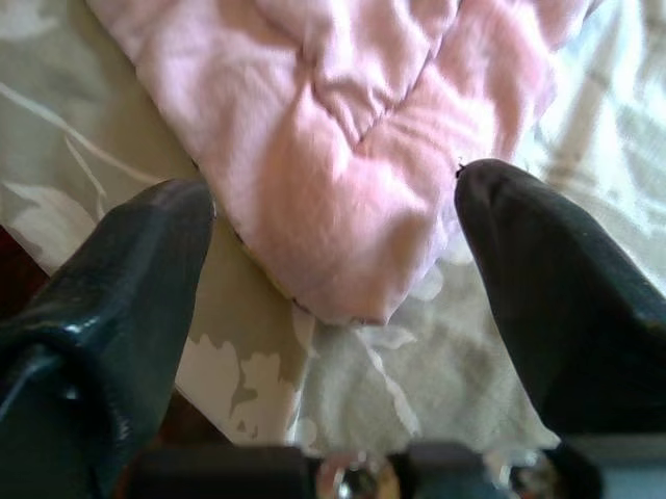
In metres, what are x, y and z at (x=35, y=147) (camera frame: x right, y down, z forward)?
(-0.106, -0.036, 0.150)

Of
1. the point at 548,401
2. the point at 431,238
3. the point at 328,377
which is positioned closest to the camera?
the point at 548,401

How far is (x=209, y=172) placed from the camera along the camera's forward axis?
124 millimetres

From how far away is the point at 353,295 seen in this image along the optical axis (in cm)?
10.8

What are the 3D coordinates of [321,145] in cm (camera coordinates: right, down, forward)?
(-0.2, -2.8, 11.2)

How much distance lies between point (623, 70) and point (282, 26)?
0.413 feet

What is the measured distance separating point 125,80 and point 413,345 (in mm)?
129

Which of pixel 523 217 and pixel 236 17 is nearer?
pixel 523 217

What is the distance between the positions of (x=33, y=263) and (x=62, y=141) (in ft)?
0.17

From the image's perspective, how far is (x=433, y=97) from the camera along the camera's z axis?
119 millimetres

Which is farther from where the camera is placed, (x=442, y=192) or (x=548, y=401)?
(x=442, y=192)

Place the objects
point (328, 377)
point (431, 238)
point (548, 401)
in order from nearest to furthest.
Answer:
point (548, 401) → point (431, 238) → point (328, 377)

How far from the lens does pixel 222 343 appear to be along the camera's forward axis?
0.14m

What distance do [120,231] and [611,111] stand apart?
0.534ft

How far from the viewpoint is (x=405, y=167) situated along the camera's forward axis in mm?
112

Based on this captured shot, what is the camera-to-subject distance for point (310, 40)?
0.12 m

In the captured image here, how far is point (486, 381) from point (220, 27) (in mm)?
133

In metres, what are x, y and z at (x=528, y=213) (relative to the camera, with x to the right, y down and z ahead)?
(0.036, -0.006, 0.074)

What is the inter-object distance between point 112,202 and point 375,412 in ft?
0.37

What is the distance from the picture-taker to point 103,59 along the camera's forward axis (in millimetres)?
140

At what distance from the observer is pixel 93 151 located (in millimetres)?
144

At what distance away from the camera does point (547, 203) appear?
0.07 m

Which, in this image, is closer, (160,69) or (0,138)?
(160,69)
